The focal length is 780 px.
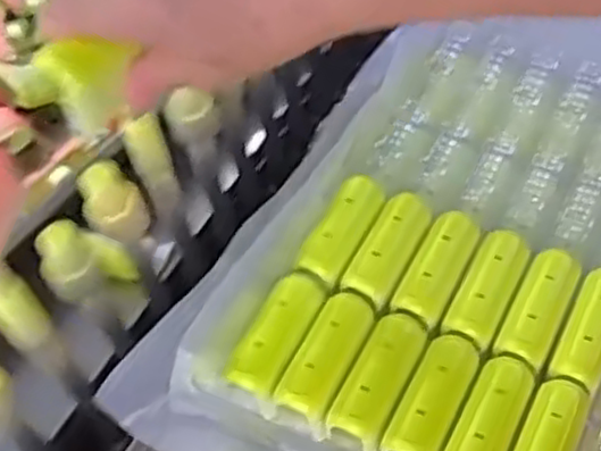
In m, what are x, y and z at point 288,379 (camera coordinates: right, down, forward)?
(-0.006, 0.082, 0.409)

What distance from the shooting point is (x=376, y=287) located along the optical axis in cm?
44.6

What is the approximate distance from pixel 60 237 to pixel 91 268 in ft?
0.072

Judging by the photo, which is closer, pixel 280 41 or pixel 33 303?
pixel 280 41

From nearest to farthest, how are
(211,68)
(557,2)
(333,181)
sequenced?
(557,2) < (211,68) < (333,181)

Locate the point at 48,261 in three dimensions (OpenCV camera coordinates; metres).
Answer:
(-0.122, 0.019, 0.401)

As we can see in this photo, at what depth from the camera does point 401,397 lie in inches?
15.62

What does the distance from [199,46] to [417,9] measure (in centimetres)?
9.3

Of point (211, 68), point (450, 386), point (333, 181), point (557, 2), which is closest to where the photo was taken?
point (557, 2)

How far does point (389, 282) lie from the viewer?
446 millimetres

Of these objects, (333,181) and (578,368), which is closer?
(578,368)

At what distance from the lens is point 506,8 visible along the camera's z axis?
1.089 ft

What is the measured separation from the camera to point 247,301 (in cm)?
49.2

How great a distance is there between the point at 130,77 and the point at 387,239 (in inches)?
6.66

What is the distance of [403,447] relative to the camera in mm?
383

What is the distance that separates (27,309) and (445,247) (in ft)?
0.739

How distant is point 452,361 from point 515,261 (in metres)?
0.077

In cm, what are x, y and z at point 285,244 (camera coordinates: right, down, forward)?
(-0.9, 1.4, 53.0)

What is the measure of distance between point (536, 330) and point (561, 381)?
3.2 centimetres

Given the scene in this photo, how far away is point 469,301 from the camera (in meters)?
0.431

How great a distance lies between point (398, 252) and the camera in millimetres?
453

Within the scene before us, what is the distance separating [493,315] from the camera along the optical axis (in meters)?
0.426
